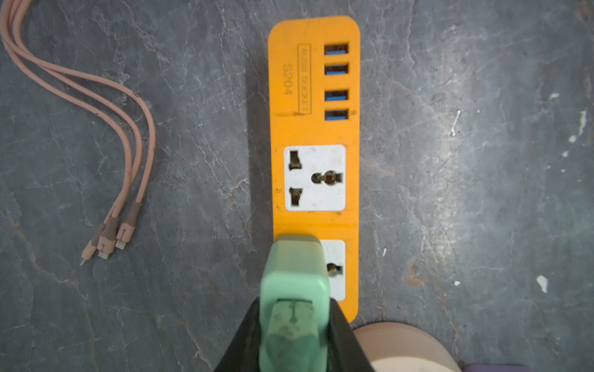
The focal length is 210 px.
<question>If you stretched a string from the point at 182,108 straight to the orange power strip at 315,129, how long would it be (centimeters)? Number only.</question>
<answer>10.1</answer>
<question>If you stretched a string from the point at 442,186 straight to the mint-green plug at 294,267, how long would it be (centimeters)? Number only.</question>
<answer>11.9</answer>
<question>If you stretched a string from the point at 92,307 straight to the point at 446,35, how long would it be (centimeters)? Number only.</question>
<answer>32.3</answer>
